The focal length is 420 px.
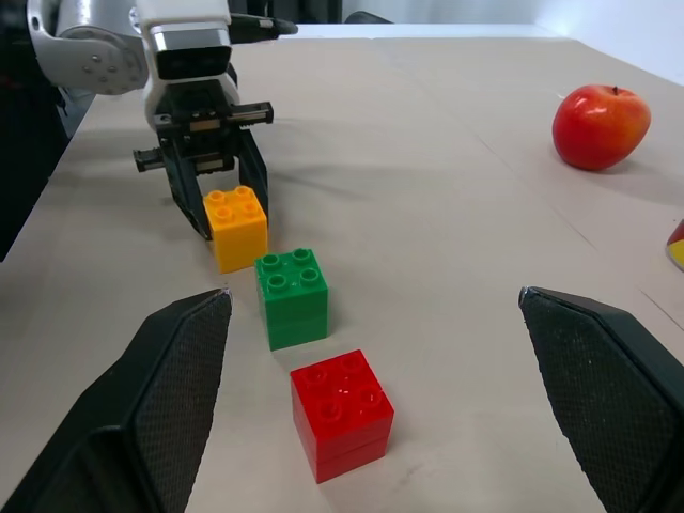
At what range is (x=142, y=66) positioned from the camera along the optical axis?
30.0 cm

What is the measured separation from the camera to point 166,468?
6.5cm

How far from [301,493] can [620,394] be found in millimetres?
141

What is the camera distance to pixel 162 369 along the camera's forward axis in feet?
0.215

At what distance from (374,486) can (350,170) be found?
0.839 ft

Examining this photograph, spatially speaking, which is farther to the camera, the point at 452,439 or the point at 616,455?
the point at 452,439

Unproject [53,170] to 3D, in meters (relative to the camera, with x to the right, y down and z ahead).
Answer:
(-0.245, -0.074, 0.365)

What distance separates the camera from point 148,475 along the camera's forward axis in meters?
0.061

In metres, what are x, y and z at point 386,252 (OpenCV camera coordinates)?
(0.034, -0.002, 0.287)

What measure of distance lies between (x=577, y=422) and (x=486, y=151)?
14.71 inches

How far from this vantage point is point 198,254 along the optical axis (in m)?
0.275

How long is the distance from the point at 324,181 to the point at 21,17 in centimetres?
22.8

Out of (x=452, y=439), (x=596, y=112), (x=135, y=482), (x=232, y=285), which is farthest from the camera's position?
(x=596, y=112)

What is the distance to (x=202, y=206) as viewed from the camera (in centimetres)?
26.7

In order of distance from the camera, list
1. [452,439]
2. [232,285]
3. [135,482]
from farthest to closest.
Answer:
1. [232,285]
2. [452,439]
3. [135,482]

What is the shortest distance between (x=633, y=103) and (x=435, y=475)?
0.367m

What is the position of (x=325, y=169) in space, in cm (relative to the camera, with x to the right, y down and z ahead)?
(-0.9, -7.4, 36.5)

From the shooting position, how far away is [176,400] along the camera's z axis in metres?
0.069

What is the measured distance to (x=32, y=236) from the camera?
0.281 meters

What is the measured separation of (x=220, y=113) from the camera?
0.277 metres

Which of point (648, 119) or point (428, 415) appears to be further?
point (648, 119)

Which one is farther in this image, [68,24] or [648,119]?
[648,119]

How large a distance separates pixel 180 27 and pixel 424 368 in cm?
21.9
